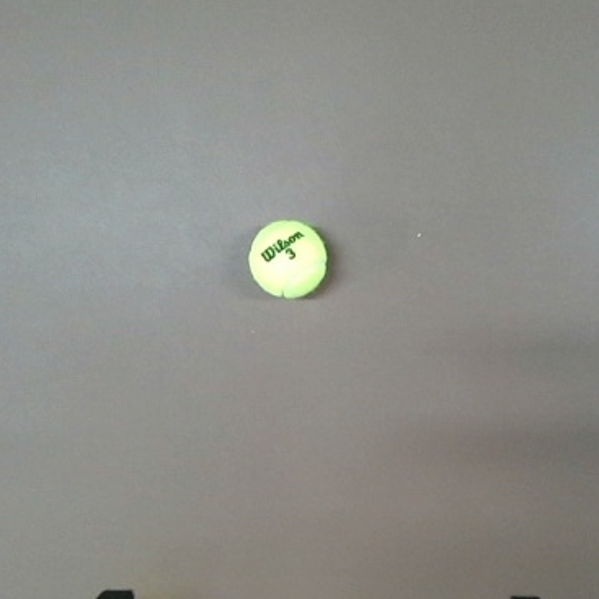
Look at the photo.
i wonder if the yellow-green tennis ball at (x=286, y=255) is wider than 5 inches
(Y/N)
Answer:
N
